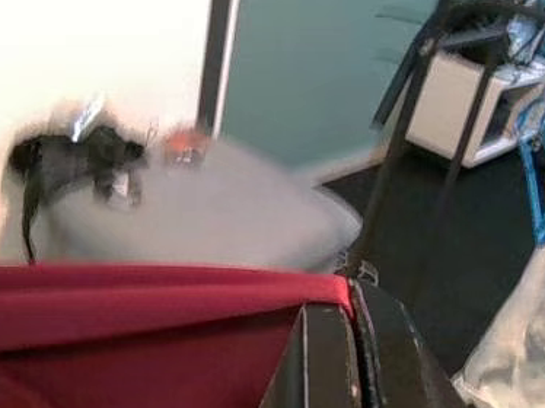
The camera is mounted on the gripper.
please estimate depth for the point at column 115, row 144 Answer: 1255 mm
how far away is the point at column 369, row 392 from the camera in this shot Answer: 77 mm
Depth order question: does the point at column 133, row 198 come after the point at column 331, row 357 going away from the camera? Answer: yes
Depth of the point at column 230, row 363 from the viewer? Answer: 106 mm
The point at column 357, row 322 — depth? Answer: 91 mm
